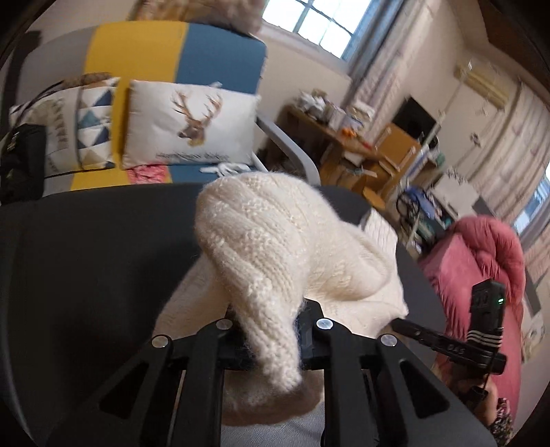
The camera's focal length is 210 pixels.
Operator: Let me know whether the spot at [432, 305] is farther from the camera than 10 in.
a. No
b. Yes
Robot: b.
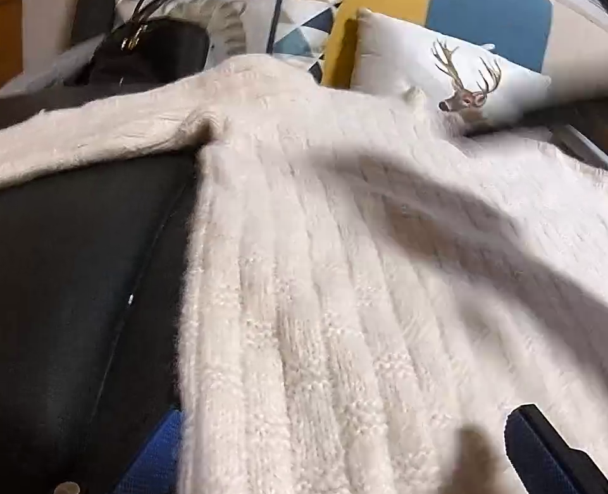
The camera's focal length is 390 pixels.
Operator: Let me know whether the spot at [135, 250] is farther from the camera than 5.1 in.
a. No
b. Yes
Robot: b.
